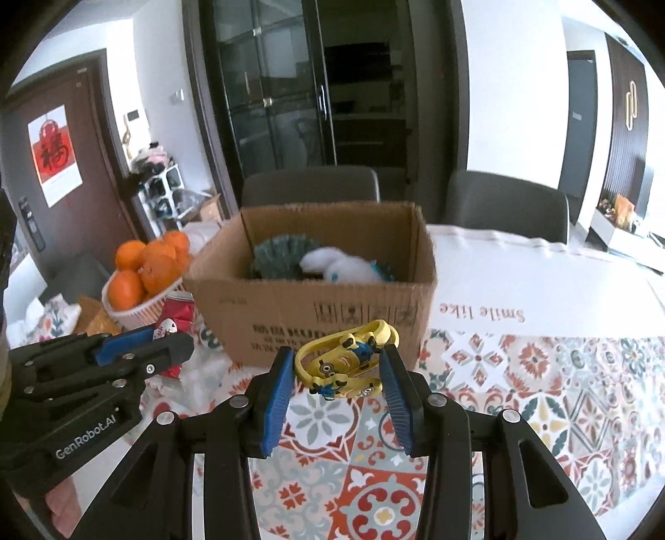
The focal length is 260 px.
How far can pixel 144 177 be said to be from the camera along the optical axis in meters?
1.270

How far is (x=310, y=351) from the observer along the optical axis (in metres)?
0.123

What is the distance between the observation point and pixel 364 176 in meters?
0.543

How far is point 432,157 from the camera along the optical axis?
1.310 m

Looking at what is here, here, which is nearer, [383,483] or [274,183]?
[383,483]

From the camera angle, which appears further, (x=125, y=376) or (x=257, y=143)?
(x=257, y=143)

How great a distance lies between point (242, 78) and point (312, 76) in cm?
46.0

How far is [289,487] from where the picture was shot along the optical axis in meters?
0.195

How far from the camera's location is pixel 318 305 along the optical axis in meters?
0.204

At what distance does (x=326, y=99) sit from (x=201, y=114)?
798 millimetres

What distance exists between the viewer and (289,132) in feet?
4.281

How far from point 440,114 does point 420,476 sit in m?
1.558

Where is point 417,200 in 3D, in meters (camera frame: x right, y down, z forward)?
(0.523, -0.559, 1.540)

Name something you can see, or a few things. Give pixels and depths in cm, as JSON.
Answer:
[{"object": "patterned tablecloth", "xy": [540, 395], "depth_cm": 22.2}, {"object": "box", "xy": [316, 316], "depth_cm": 21.3}, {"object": "yellow minion toy", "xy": [345, 364], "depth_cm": 11.8}]

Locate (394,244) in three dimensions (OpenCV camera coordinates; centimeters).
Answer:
(7.4, -5.3, 31.6)

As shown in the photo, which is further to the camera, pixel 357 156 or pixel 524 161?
pixel 357 156

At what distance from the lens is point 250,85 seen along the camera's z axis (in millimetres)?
1117

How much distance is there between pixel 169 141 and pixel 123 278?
169.7 centimetres
